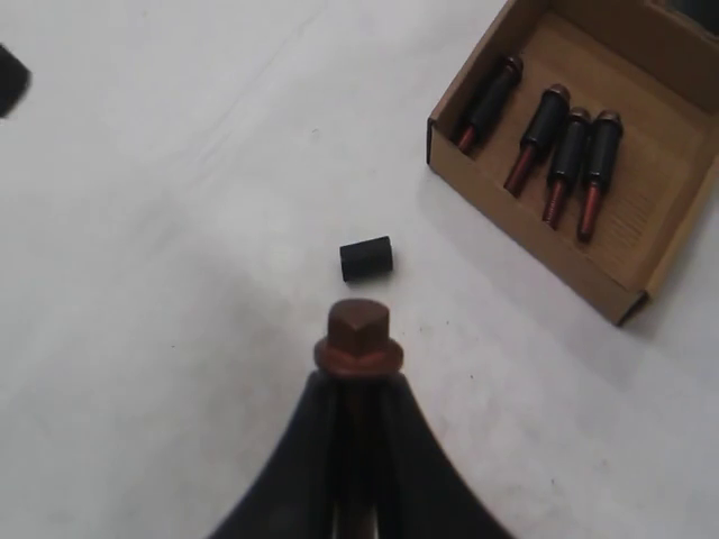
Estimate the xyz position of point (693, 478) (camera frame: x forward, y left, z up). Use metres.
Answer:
(0.265, -0.162, -0.113)

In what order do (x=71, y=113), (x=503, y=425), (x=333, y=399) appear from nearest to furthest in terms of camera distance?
(x=333, y=399), (x=503, y=425), (x=71, y=113)

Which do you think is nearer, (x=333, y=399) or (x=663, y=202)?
(x=333, y=399)

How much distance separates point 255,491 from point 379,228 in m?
0.251

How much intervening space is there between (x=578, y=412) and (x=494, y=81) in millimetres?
201

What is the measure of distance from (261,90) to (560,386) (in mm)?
261

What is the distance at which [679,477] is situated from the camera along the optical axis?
0.873 feet

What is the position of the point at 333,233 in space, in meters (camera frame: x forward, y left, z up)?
(0.326, 0.014, 0.007)

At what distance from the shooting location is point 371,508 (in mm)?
105

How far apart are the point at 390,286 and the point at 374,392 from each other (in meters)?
0.207

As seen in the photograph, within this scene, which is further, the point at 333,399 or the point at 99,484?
the point at 99,484

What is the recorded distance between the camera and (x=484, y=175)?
0.297 metres

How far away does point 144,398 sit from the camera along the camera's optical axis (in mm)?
299

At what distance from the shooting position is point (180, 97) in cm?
37.4

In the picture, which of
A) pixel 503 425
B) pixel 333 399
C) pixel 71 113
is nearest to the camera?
pixel 333 399

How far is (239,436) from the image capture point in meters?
0.287

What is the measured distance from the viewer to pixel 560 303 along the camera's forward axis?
0.991 ft

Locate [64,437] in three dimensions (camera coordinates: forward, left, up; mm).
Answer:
(294, 156, -102)

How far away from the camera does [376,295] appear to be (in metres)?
0.309

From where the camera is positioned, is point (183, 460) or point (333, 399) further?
point (183, 460)

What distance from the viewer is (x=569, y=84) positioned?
0.356 m

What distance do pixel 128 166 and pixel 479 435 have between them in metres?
0.268

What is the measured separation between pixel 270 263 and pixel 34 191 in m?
0.166
